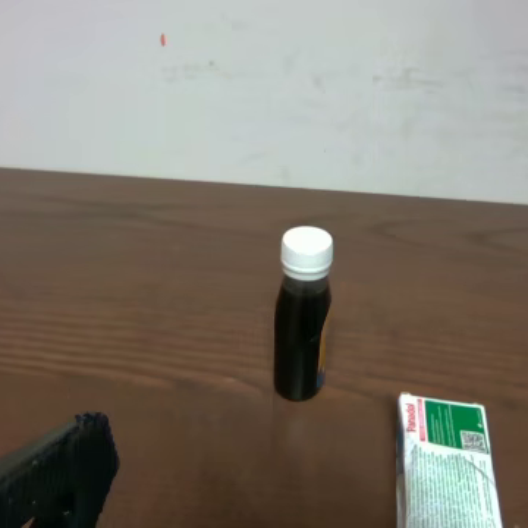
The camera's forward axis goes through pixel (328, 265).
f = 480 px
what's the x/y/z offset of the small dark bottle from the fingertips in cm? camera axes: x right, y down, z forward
(-1.4, -1.3, 18.5)

